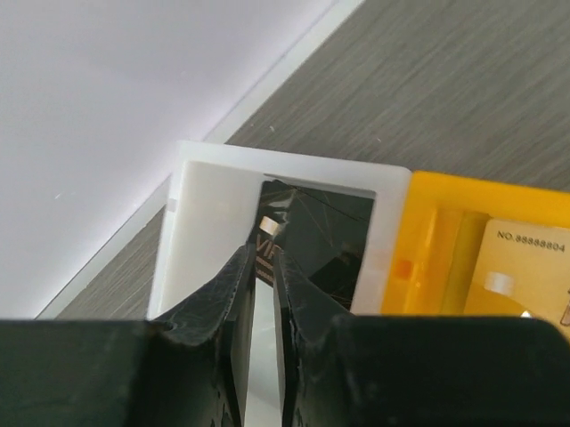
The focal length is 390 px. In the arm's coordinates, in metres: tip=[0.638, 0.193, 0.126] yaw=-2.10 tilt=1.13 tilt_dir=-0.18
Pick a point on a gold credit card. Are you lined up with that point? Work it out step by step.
Gold credit card: at (556, 275)
Going straight down, the gripper lands at: (346, 261)
Offset right in the image ≈ 0.093 m
Offset up in the image ≈ -0.007 m
Image right, in the arm's axes = (cos(yaw), sin(yaw)) = (cos(-2.10), sin(-2.10)) = (-0.505, -0.863)
Image up, in the arm's axes = (-sin(yaw), cos(yaw)) = (0.863, -0.505)
Move = offset right × image right + offset up × image up = 0.093 × (-0.505, -0.863) + (-0.007) × (0.863, -0.505) = (-0.053, -0.077) m
Target = tip + move = (0.638, 0.193) + (-0.053, -0.077) = (0.585, 0.116) m
Length of the move = √((-0.053)² + (-0.077)²) = 0.093 m
Lined up (within 0.02 m)? 0.093 ≥ 0.02, so no
